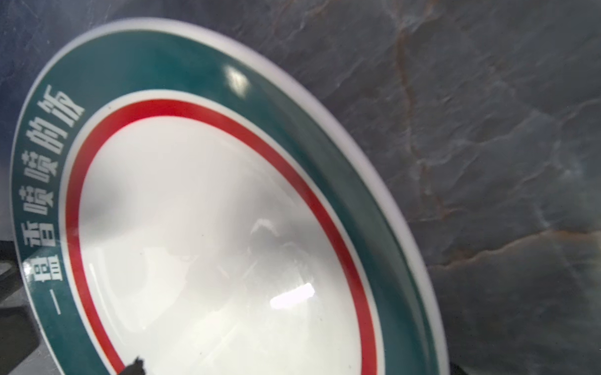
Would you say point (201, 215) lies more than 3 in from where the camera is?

Yep.

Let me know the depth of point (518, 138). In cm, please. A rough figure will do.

Point (518, 138) lies at roughly 9 cm from the camera.

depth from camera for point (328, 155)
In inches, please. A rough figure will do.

Along the camera's viewing axis, point (328, 155) is 3 in out.

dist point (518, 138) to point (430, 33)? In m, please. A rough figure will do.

Going straight from point (518, 138) to point (430, 33) covers 0.03 m.

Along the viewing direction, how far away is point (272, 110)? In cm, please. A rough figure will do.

Seen from the camera, point (272, 110) lies at a depth of 9 cm.

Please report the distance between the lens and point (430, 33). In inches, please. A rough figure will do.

From the lens, point (430, 33) is about 3 in away.

